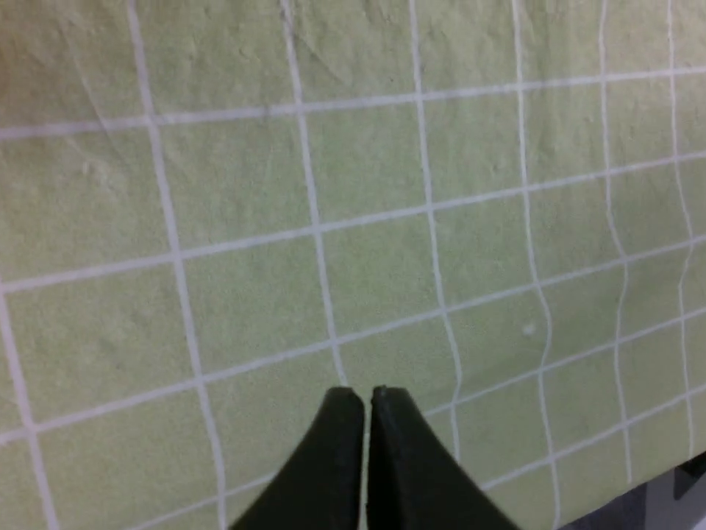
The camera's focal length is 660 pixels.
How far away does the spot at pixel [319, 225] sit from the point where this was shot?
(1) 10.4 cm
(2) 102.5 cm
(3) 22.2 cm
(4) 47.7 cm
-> 3
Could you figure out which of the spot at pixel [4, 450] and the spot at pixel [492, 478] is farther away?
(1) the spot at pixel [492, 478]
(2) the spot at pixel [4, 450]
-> 1
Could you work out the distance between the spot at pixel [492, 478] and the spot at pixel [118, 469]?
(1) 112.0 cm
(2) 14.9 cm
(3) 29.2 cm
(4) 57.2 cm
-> 2
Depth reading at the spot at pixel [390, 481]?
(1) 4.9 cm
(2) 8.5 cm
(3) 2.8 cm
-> 2
